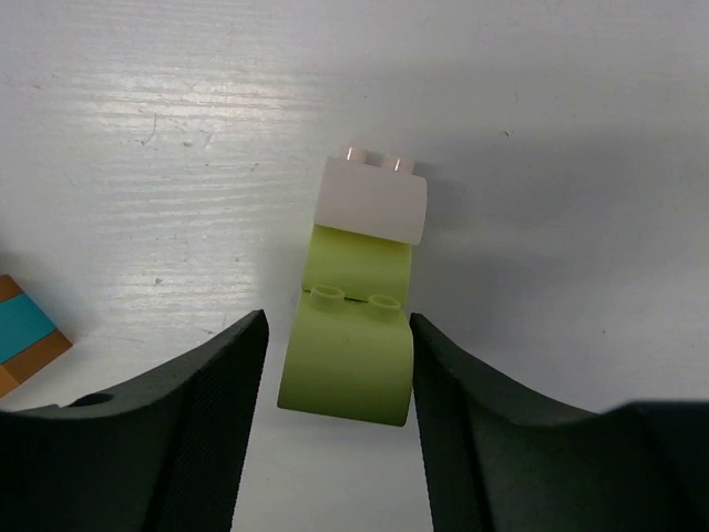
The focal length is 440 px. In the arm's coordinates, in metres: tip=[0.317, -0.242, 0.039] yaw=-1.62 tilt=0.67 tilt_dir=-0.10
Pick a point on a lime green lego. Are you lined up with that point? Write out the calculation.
Lime green lego: pixel (348, 368)
Going straight down, the gripper lands at: (335, 320)
Error right in the image: about 0.003 m
Error up in the image: about 0.001 m
Image right, in the arm's axes = (cos(yaw), sin(yaw)) = (cos(-1.62), sin(-1.62)) = (-0.049, -0.999)
Image up, in the arm's axes = (-sin(yaw), cos(yaw)) = (0.999, -0.049)
Move = error right * image right + error up * image up = 0.003 * (-0.049, -0.999) + 0.001 * (0.999, -0.049) = (0.001, -0.003) m
Goal = tip + move = (0.317, -0.242) + (0.001, -0.003) = (0.318, -0.245) m
Distance to move = sqrt(0.001^2 + (-0.003)^2) = 0.003 m
Lined up (within 0.02 m)? 0.003 < 0.02, so yes
